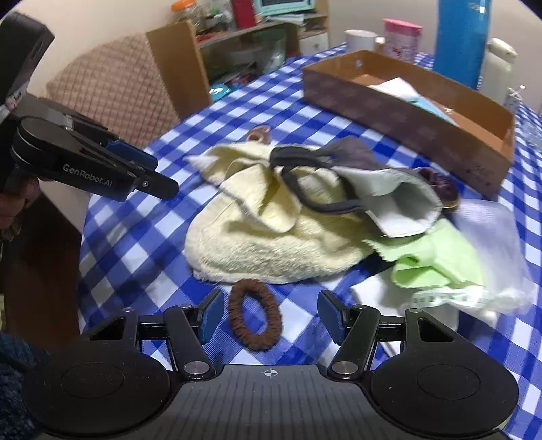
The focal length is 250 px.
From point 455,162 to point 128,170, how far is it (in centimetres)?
35.0

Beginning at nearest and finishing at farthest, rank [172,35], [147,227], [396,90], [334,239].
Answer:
[334,239], [147,227], [396,90], [172,35]

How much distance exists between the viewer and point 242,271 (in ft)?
0.69

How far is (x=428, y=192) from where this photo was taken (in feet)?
0.53

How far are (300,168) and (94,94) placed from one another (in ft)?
2.96

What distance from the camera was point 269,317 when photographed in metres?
0.19

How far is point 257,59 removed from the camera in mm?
1081

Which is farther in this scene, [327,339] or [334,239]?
[334,239]

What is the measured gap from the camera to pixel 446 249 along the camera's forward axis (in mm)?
172

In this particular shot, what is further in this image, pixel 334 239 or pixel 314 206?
pixel 334 239

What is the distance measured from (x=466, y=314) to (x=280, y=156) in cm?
21.8

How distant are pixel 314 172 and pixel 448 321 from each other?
0.520 feet

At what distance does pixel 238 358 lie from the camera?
180 mm

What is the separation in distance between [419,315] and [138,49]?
1.06 meters

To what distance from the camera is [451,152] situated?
246 mm

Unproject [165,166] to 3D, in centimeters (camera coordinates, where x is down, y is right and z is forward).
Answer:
(-9.8, -15.0, 33.4)

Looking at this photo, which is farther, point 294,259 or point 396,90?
point 396,90

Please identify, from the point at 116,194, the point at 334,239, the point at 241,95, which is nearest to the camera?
the point at 116,194

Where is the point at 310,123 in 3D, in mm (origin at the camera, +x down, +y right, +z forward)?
(-166, 60, 350)

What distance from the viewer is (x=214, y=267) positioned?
0.694 ft

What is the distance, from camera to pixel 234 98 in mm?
434

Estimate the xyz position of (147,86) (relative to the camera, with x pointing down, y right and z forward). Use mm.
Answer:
(-567, -470, 768)

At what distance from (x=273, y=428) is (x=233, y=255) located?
6.73 inches
